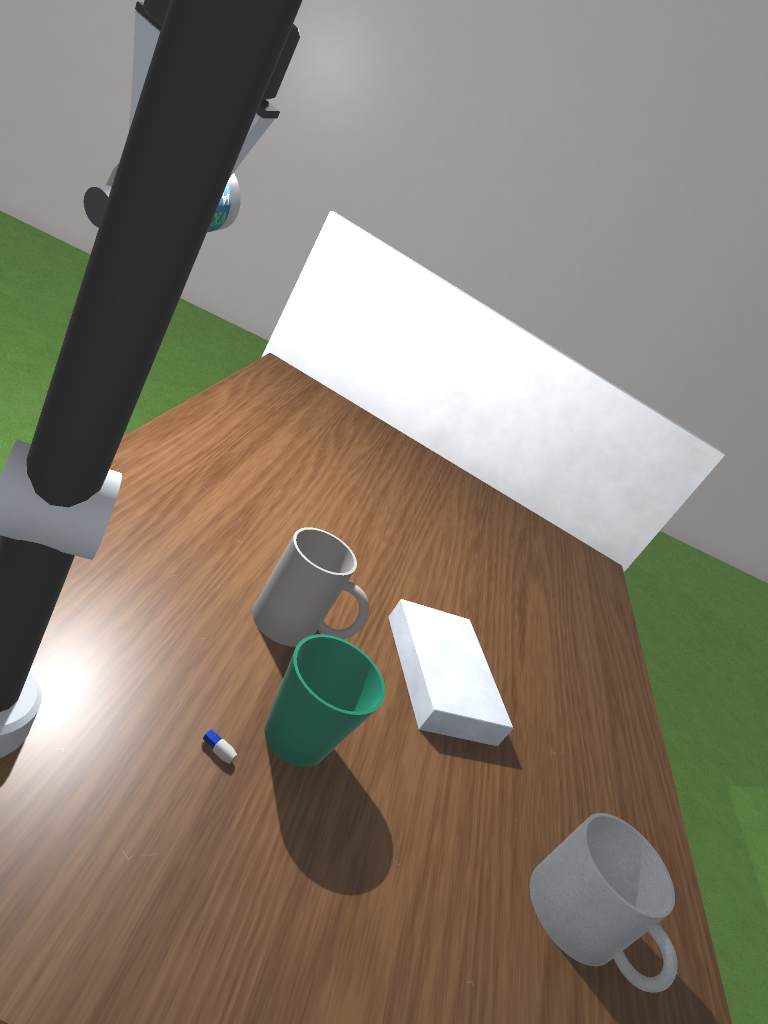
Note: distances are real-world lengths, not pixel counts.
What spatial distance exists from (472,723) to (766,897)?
1712 mm

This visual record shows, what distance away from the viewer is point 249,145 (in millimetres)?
550

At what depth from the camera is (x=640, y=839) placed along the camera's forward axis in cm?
61.6

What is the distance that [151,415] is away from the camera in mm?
2292

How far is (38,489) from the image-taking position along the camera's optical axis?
1.209ft

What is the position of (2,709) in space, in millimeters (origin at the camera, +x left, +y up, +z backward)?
(247, -128, -460)

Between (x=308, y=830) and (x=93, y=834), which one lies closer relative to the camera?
(x=93, y=834)

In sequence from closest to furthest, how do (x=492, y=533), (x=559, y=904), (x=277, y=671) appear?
1. (x=559, y=904)
2. (x=277, y=671)
3. (x=492, y=533)

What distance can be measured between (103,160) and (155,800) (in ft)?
10.26

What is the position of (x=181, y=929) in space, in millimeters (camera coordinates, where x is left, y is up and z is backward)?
(127, -261, -444)

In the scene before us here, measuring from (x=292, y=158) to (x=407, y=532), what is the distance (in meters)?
2.53

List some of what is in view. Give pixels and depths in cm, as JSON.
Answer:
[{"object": "cup", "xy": [312, 719], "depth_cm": 55.2}, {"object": "mug", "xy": [596, 907], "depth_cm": 55.4}]

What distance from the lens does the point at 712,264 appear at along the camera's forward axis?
3.36 metres

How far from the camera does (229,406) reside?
1.06 m

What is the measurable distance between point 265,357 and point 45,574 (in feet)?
3.12

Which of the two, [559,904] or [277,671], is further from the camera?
[277,671]

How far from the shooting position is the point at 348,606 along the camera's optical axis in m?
0.81

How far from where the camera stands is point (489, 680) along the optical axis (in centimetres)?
77.4
